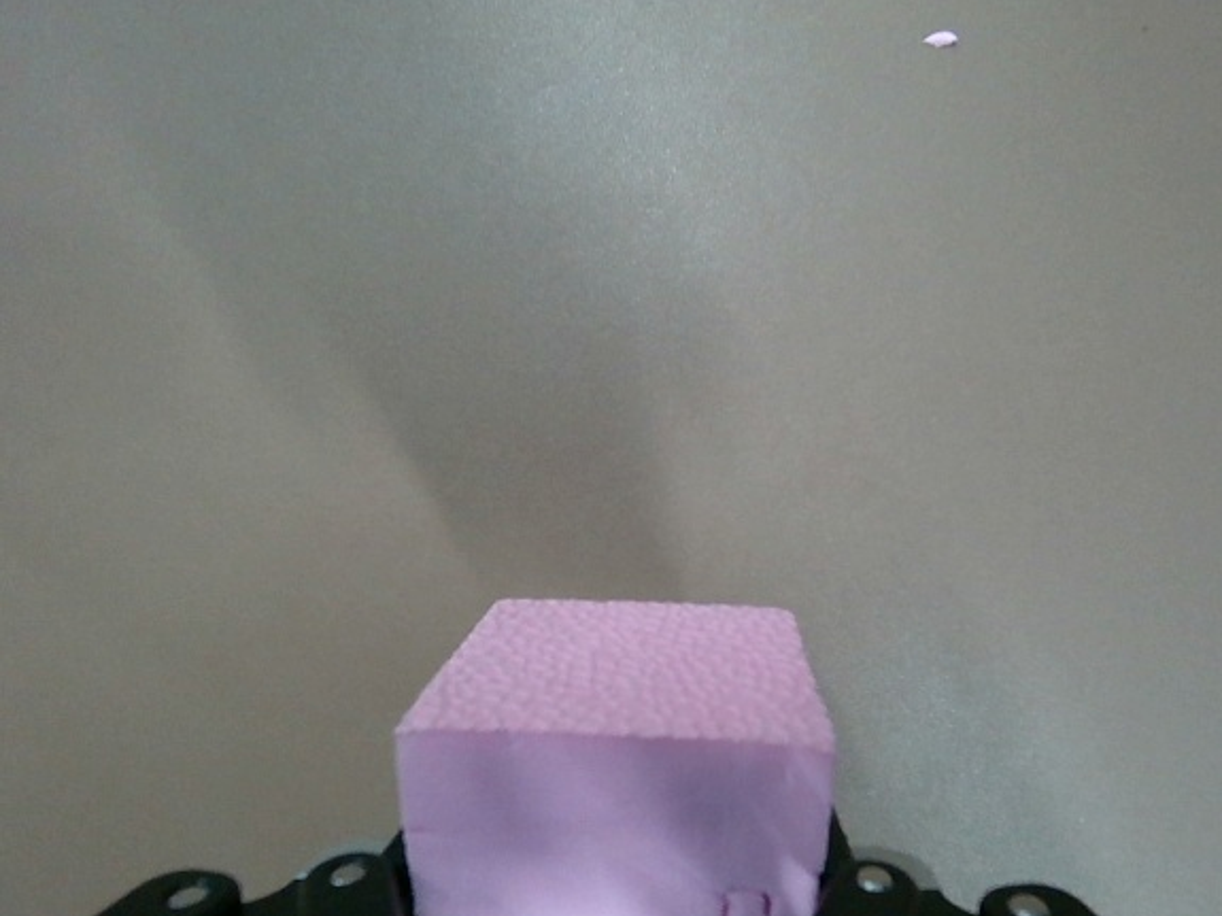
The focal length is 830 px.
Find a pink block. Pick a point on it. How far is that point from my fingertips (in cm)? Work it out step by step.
Where the fingertips would meet: at (635, 826), depth ~ 16.4 cm
Pink block: at (617, 766), depth ~ 11.1 cm
Ahead = object depth - fingertip depth = 11.1 - 16.4 = -5.3 cm
Right of the fingertips ~ 0.1 cm
Down from the fingertips ~ -2.8 cm
Distance = sqrt(ahead**2 + right**2 + down**2) = sqrt((-5.3)**2 + 0.1**2 + (-2.8)**2) = 6.0 cm
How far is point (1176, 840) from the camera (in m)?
0.270
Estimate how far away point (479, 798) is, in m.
0.112
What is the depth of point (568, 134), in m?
0.244
